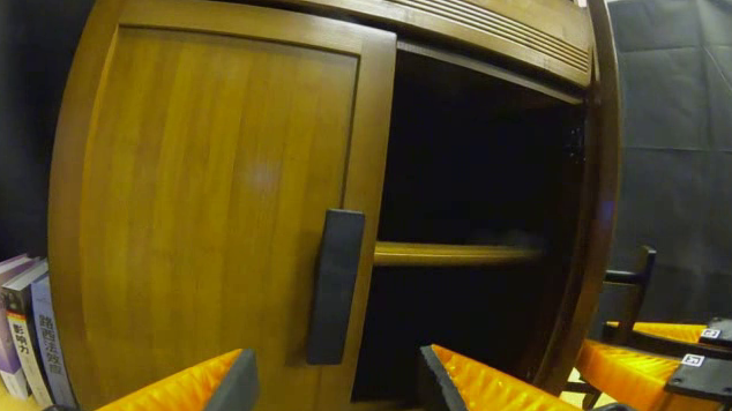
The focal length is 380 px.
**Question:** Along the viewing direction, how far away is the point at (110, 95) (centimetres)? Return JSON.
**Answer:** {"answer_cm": 22.7}

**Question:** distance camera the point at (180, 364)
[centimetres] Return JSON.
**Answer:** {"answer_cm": 27.2}

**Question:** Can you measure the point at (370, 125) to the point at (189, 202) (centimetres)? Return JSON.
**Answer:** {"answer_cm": 16.3}

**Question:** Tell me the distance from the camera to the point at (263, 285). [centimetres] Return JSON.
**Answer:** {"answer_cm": 28.9}

